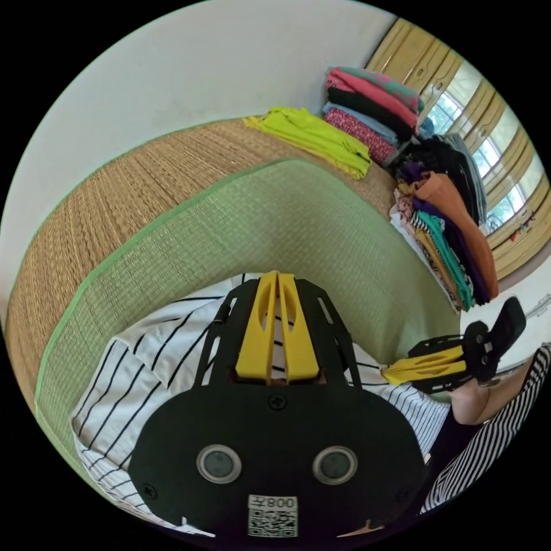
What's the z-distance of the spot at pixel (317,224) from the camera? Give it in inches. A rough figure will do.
~8 inches

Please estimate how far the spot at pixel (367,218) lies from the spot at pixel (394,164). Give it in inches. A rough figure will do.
~16 inches

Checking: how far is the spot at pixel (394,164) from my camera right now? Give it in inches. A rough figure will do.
~15 inches

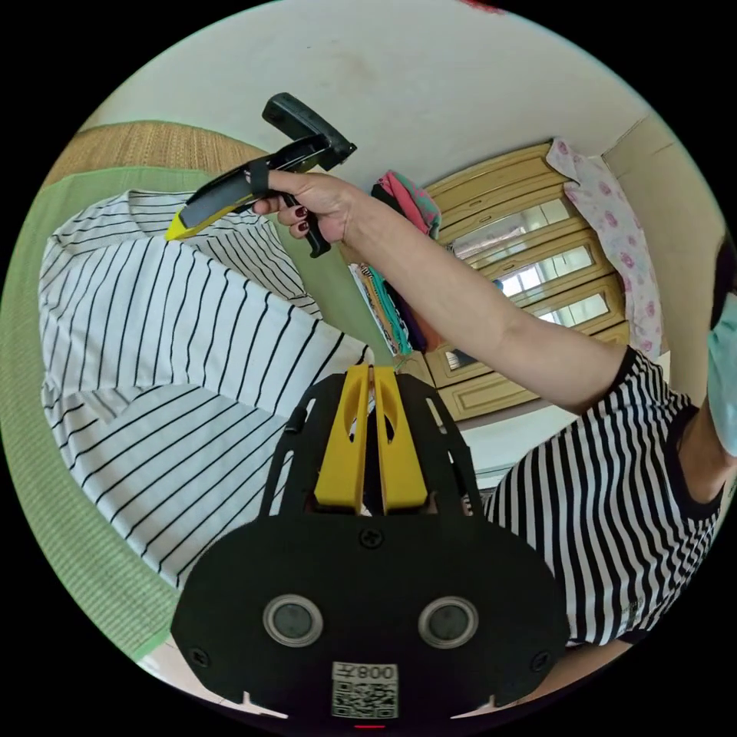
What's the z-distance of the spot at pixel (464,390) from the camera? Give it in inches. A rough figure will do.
~54 inches

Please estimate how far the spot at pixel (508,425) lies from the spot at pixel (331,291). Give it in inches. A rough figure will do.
~55 inches

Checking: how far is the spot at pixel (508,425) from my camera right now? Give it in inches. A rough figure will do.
~50 inches

